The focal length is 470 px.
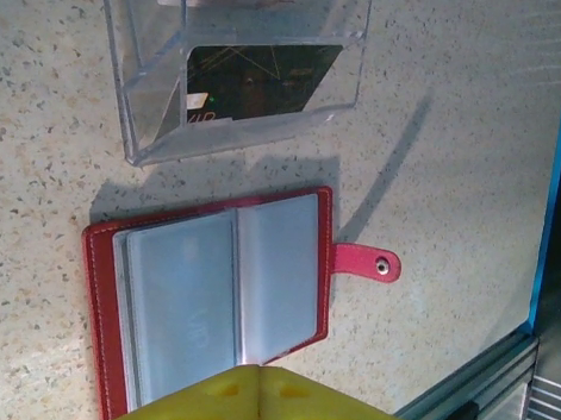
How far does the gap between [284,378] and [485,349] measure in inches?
21.61

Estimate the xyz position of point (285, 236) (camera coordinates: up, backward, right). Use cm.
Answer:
(-1.5, -26.7, 0.2)

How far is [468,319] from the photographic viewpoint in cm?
50.5

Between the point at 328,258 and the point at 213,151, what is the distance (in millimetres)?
112

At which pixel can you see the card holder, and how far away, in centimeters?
(211, 296), 23.4 centimeters

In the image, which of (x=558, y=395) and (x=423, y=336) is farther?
(x=558, y=395)

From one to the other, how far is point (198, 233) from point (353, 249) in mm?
125

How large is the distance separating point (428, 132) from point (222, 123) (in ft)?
0.722

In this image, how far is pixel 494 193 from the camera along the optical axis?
0.494m

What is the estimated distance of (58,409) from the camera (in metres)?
0.197

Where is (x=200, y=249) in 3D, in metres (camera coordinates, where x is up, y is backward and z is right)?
(-0.019, -0.225, -0.039)

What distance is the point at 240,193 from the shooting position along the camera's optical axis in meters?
0.251

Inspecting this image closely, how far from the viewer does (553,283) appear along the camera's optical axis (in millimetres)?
682

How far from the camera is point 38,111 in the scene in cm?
17.3

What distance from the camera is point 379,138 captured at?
33.3cm

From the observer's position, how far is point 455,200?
0.434 metres

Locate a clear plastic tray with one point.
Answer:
[242,51]

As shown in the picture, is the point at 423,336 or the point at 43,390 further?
the point at 423,336

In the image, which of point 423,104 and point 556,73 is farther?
point 556,73
